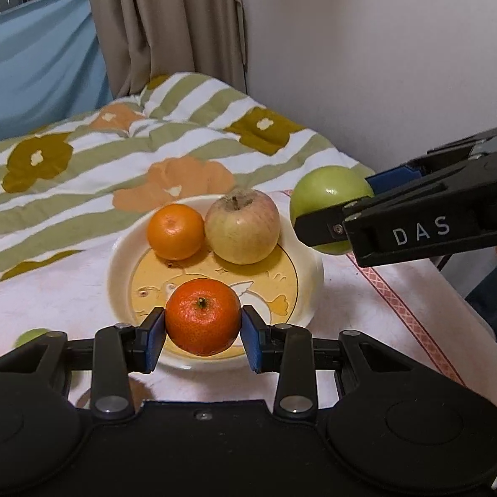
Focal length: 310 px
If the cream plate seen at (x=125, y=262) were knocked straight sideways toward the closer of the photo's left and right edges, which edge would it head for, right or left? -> Left
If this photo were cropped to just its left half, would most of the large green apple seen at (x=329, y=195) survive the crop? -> No
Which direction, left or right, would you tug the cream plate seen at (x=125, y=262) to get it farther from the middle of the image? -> Left
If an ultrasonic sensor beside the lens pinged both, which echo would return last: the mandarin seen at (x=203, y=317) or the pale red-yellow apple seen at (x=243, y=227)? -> The pale red-yellow apple
